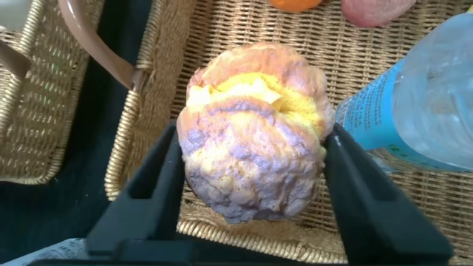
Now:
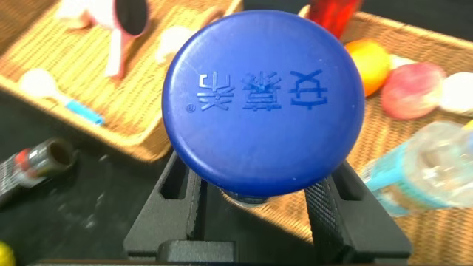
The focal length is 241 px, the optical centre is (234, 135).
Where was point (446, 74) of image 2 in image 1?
out of view
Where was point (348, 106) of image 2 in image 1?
moved
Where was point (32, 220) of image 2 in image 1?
out of view
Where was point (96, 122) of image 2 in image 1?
out of view
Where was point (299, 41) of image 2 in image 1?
out of view
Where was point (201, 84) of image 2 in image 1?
out of view
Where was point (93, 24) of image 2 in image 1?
out of view
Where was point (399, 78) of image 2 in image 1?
out of view
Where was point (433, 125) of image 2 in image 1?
[447, 25]
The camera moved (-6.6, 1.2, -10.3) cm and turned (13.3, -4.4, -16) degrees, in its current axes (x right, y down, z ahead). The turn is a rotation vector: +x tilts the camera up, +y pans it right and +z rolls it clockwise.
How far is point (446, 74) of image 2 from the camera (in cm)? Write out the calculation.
Match in image 1: out of view, so can't triangulate
Depth by eye ≈ 34.4 cm
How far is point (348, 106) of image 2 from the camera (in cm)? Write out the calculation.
Match in image 1: it moved, so can't triangulate
Depth by eye ≈ 6.6 cm
